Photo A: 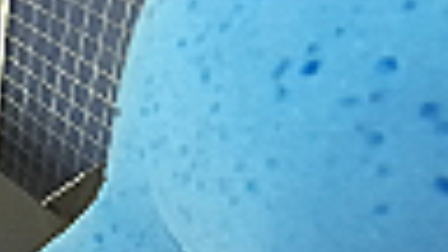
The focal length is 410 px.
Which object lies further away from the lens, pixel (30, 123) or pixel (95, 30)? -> Pixel (30, 123)
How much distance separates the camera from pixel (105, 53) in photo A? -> 32.6 inches
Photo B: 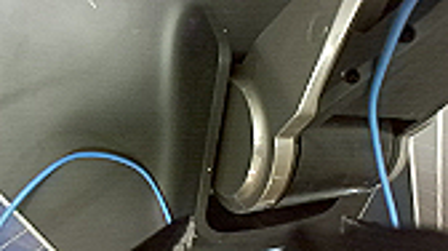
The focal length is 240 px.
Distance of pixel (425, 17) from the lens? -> 5.2 inches
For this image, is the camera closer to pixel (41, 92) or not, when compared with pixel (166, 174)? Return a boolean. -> True
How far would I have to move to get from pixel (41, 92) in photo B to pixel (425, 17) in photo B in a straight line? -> 10.2 inches
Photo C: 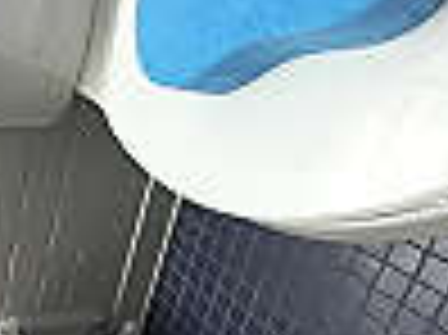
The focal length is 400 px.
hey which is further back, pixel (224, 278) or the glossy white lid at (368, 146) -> Pixel (224, 278)
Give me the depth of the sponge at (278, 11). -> 10.4 inches
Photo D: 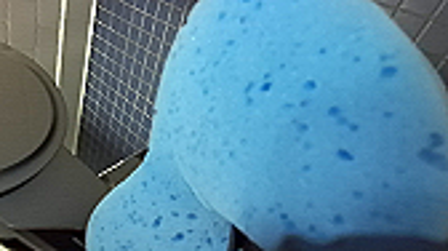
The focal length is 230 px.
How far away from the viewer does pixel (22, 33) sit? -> 30.3 inches
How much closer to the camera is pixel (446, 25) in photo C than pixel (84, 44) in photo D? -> 26.5 inches
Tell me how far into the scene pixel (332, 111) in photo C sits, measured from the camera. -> 11.6 inches
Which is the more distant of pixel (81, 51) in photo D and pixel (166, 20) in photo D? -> Pixel (81, 51) in photo D
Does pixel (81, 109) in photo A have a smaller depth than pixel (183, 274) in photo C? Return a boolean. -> True
